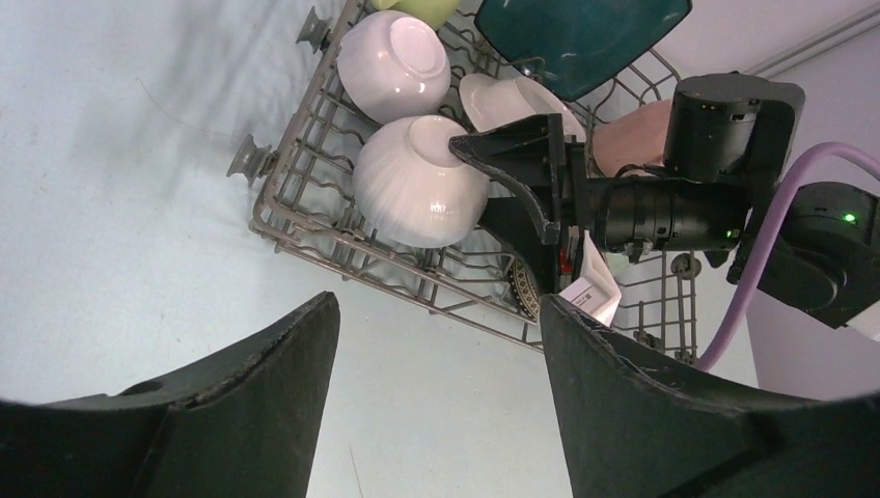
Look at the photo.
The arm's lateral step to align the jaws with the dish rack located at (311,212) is 10.5 centimetres left.
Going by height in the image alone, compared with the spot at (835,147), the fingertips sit lower.
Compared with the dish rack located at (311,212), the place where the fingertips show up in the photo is lower.
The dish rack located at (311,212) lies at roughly 36.8 centimetres from the camera.
